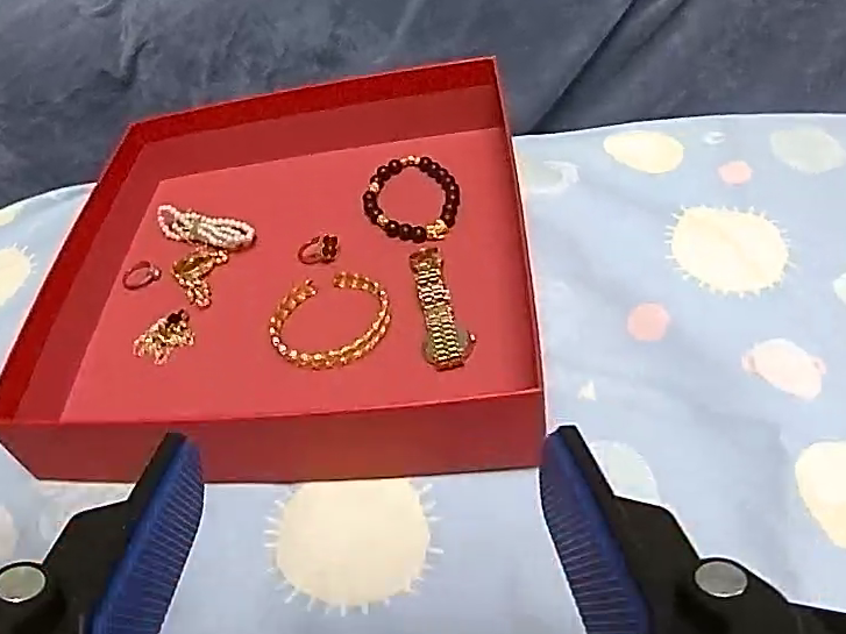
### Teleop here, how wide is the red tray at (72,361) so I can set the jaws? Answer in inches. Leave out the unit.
9.9

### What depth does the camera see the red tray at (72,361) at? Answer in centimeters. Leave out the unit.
35.5

